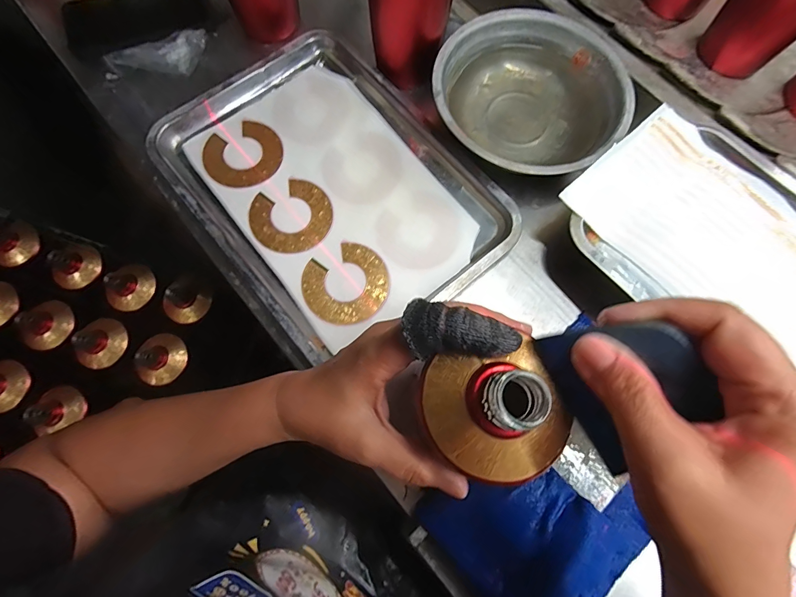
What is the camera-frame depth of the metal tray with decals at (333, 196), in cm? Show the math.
Edges: (254, 63), (444, 300)
Actual size parallel to the image plane ≈ 31.9 cm
Size in pixels = √((444 − 254)² + (300 − 63)²) = 304 px
Focal length ≈ 380 px
Depth = focal length × actual size ÷ size in pixels = 380 × 31.9 ÷ 304 = 39.9 cm
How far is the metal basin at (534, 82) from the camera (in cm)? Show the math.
Edges: (432, 92), (634, 92)
Actual size parallel to the image plane ≈ 21.5 cm
Size in pixels = 634 − 432 = 202 px
Depth = focal length × actual size ÷ size in pixels = 380 × 21.5 ÷ 202 = 40.4 cm
